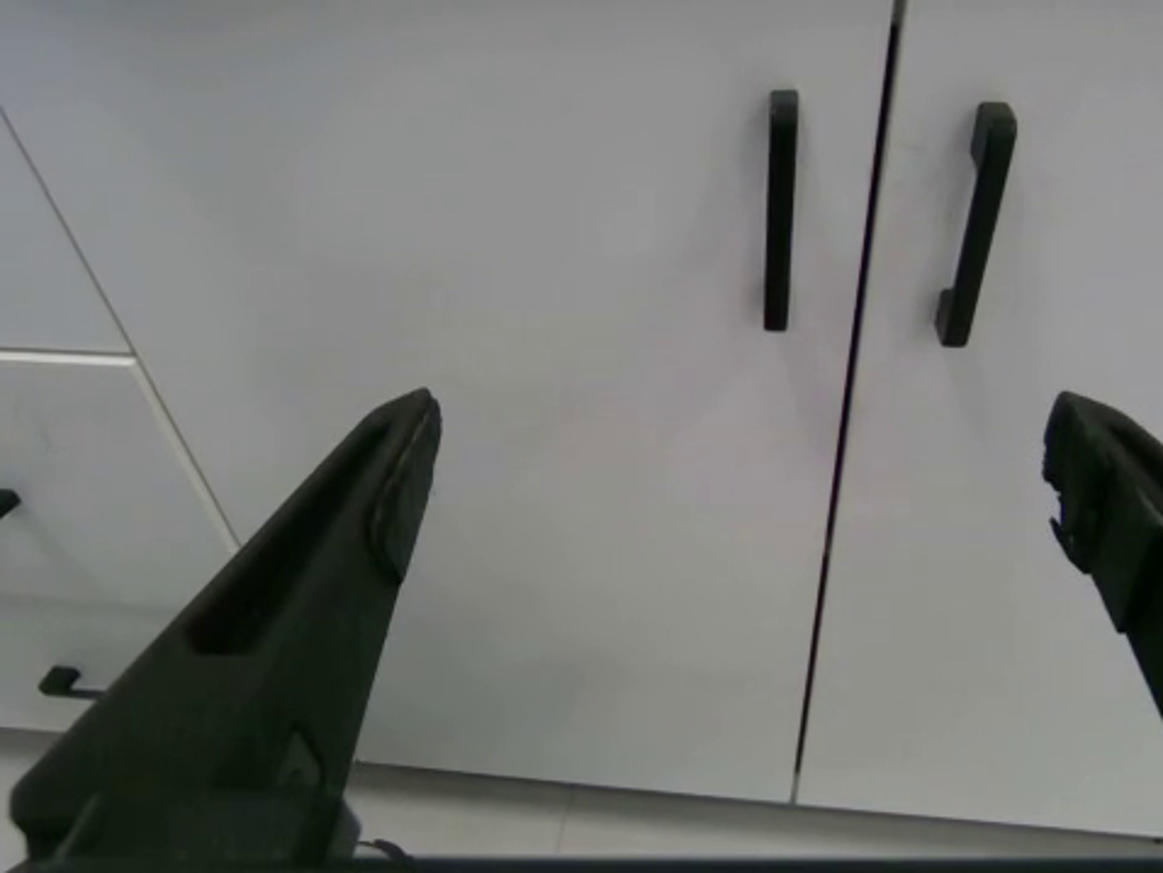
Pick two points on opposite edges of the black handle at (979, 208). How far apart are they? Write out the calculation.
Actual size ≈ 11.5 cm
Opposite edges: (951, 347), (1001, 104)
Size in the image = sqrt((1001 - 951)^2 + (347 - 104)^2) = 248 px
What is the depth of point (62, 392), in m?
0.468
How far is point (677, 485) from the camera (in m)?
0.487
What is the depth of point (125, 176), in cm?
37.5
